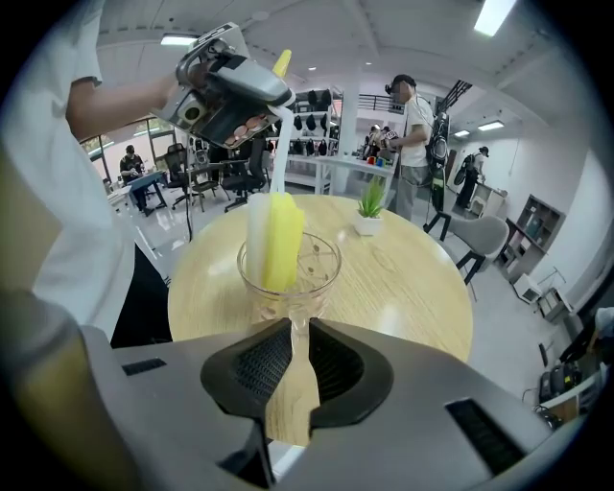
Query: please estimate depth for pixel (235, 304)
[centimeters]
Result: 16.7 cm
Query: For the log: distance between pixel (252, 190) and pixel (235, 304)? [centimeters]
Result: 216.9 cm
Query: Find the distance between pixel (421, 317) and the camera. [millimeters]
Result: 152 mm
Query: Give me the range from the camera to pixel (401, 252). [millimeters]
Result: 264 mm
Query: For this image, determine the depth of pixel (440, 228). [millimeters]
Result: 2029 mm
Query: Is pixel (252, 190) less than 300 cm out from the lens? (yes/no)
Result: yes
